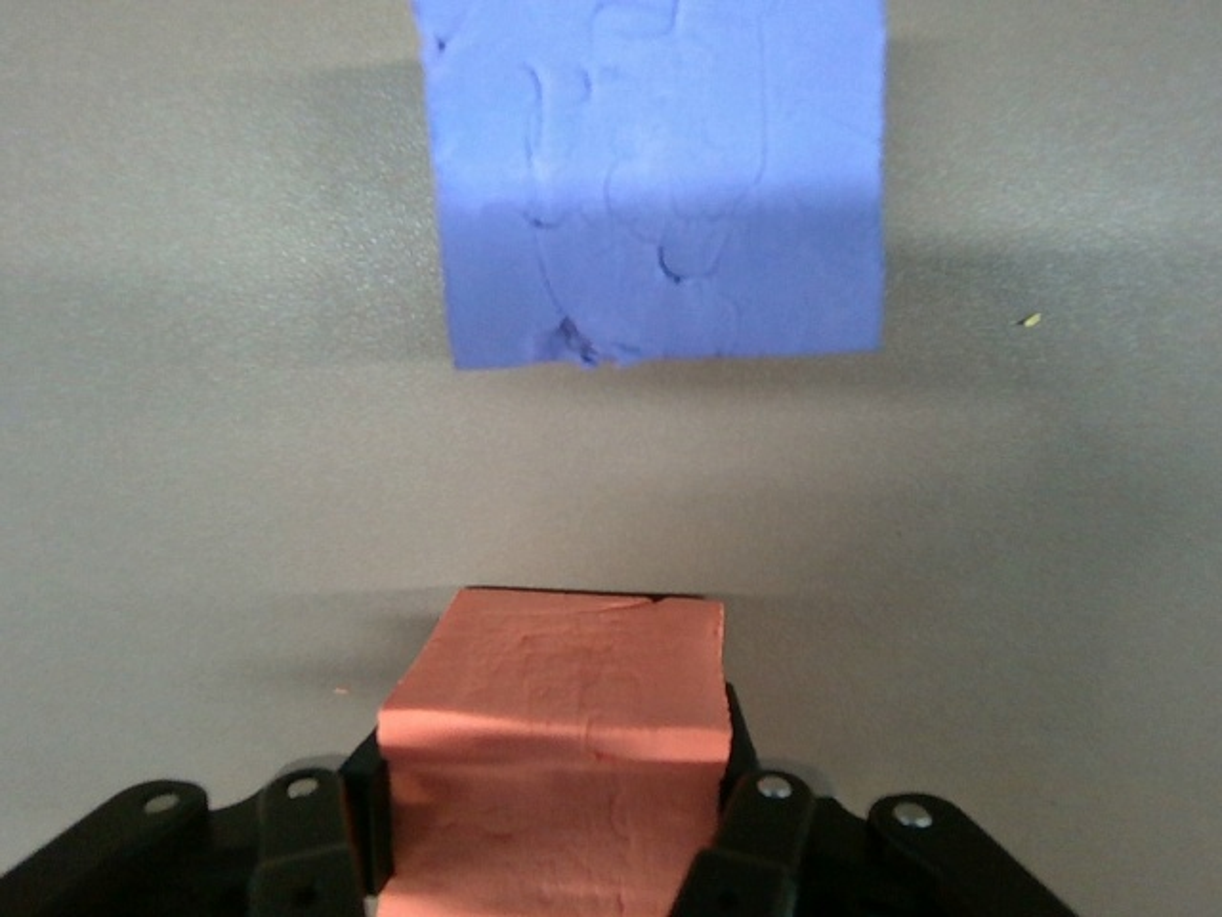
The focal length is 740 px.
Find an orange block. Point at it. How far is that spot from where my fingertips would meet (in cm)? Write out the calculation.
Where the fingertips would meet: pixel (570, 746), depth ~ 16.4 cm
Orange block: pixel (554, 734), depth ~ 12.7 cm
Forward = object depth - fingertip depth = 12.7 - 16.4 = -3.7 cm
Right of the fingertips ~ 0.0 cm
Down from the fingertips ~ -1.6 cm
Distance = sqrt(forward**2 + right**2 + down**2) = sqrt((-3.7)**2 + 0.0**2 + (-1.6)**2) = 4.0 cm
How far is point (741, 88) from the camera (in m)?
0.099
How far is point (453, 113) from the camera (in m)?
0.100
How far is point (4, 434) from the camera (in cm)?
17.2
